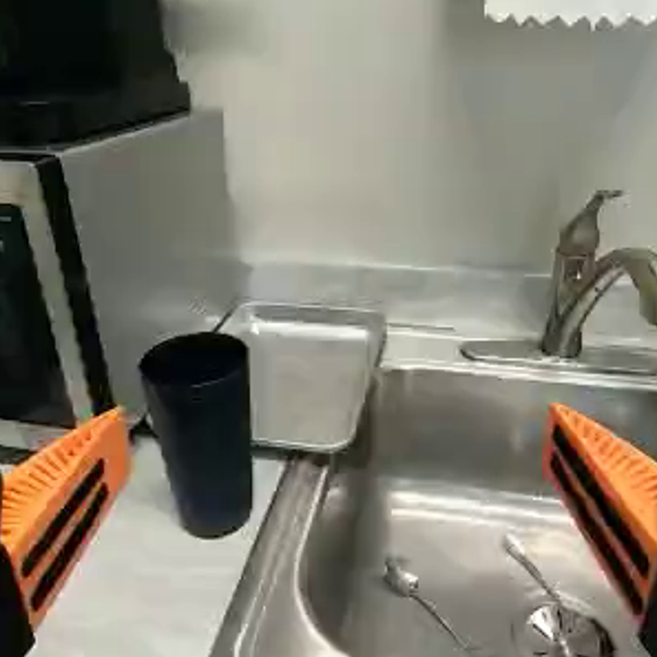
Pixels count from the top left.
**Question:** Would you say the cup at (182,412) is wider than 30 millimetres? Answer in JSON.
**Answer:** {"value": true}

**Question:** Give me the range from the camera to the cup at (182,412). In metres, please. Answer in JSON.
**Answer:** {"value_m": 0.419}

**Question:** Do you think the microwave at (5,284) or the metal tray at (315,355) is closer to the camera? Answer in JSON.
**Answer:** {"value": "microwave"}

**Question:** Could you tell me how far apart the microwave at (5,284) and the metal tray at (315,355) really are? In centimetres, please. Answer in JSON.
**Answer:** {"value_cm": 39.1}

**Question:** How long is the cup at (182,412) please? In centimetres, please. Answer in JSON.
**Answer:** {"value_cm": 17.9}

